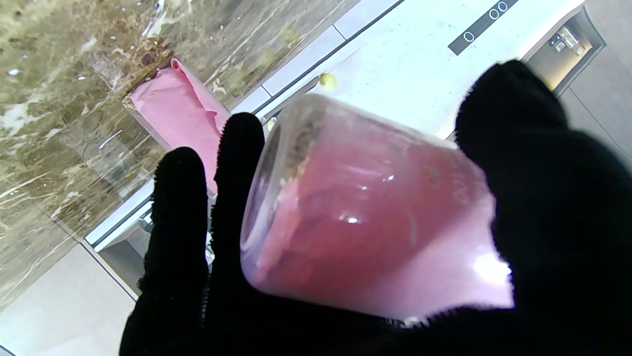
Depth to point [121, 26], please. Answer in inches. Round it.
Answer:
6 inches
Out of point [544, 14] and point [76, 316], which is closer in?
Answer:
point [76, 316]
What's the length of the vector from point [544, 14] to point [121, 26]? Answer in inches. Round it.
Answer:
41 inches
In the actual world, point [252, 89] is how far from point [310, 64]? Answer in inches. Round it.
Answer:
9 inches
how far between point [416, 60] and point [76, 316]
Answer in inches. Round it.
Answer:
37 inches
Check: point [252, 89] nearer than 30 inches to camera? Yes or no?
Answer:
yes
